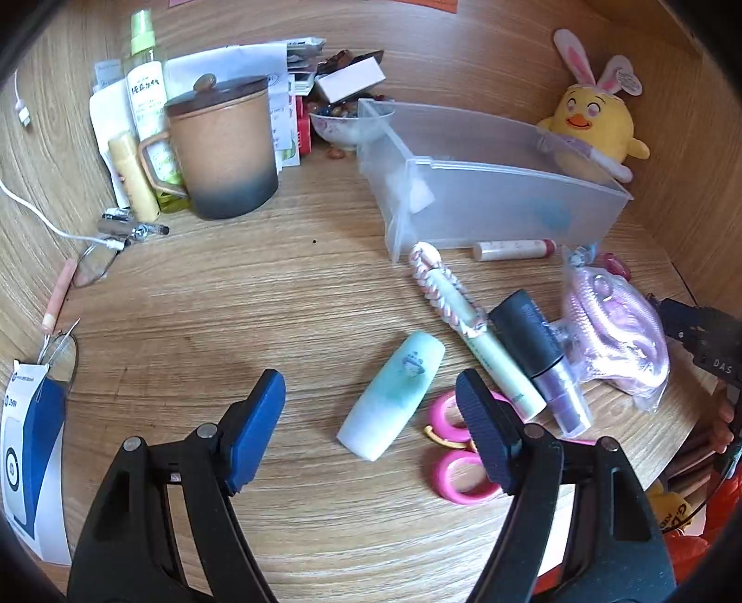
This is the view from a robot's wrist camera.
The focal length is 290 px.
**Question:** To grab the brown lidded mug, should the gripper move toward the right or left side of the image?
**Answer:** left

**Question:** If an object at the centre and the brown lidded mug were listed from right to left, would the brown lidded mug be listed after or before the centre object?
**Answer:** after

